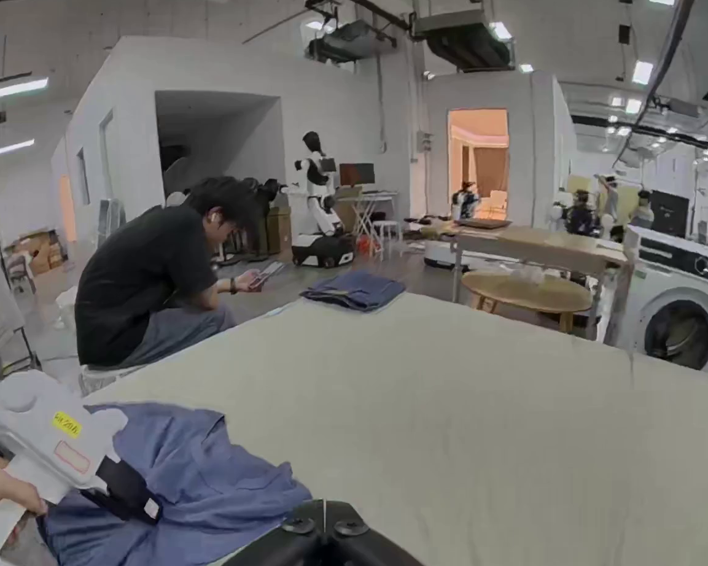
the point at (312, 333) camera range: 0.873 m
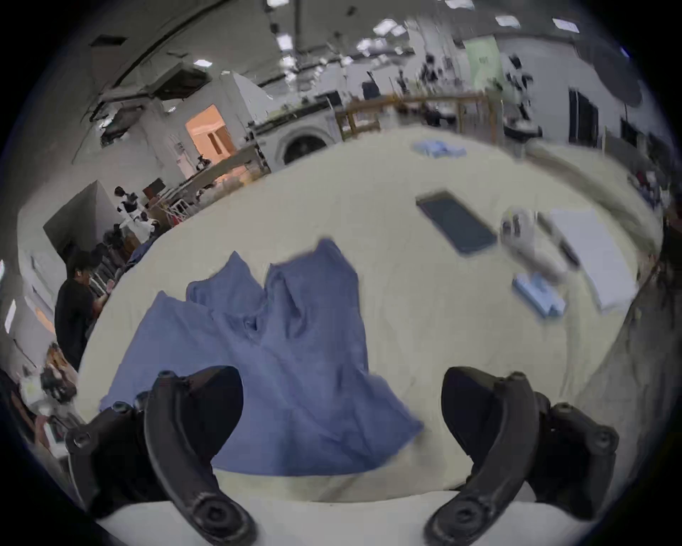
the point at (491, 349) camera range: 0.173 m
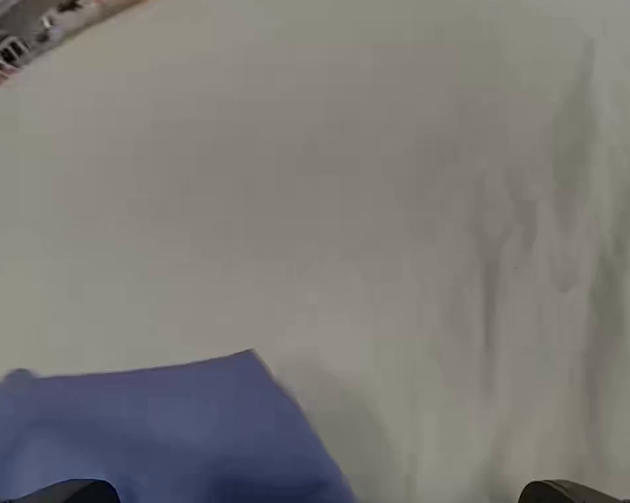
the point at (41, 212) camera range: 0.230 m
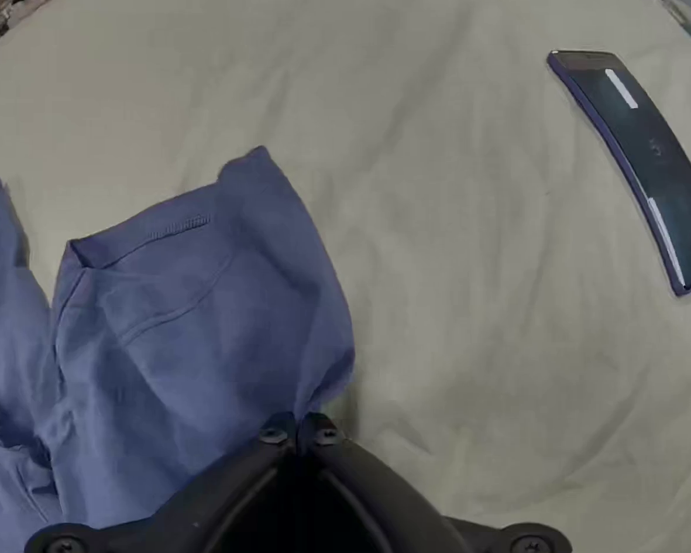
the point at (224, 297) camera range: 0.117 m
